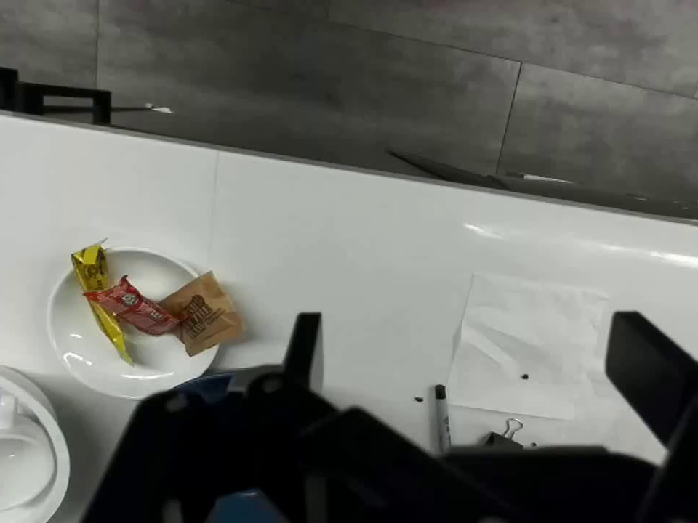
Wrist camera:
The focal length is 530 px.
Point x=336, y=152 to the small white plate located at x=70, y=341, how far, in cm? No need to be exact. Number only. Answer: 101
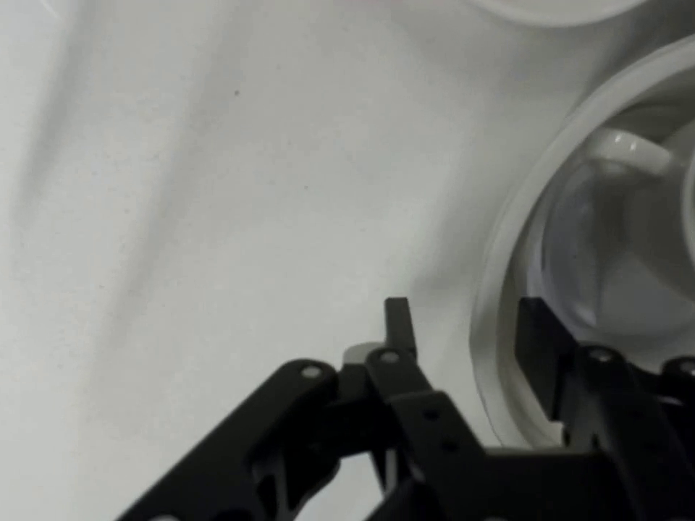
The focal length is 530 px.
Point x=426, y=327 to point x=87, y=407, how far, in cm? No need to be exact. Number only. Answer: 13
